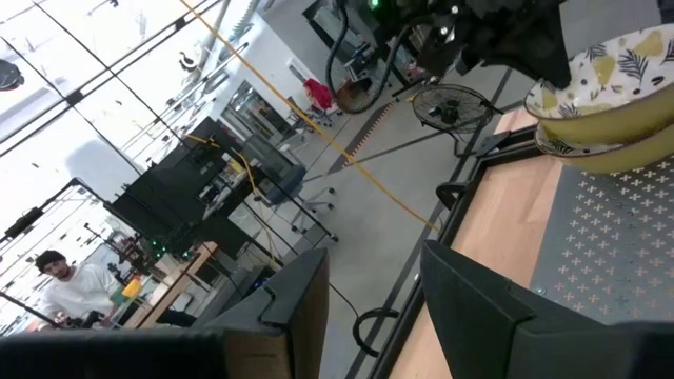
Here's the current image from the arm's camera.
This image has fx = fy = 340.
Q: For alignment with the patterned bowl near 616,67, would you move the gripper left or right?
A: right
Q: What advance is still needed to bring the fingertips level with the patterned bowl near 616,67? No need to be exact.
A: 23 centimetres
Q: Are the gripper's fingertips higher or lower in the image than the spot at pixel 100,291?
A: higher
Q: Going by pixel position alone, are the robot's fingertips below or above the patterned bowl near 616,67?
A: below
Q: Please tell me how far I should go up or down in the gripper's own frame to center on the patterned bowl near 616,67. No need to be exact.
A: up: 6 centimetres
